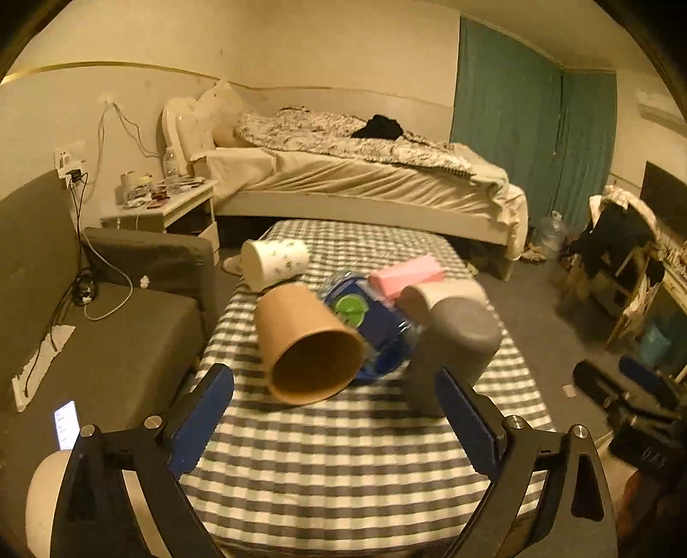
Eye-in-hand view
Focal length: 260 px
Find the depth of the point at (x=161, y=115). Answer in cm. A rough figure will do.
Looks like 95 centimetres.
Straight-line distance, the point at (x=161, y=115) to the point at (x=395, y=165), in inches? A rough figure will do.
They're about 51 inches apart.
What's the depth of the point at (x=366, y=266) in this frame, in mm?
It's 439 millimetres away.
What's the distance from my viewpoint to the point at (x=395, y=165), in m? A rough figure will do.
About 1.19 metres.
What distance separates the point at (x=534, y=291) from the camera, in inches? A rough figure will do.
That's 56 inches.
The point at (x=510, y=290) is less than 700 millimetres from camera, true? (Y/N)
N.
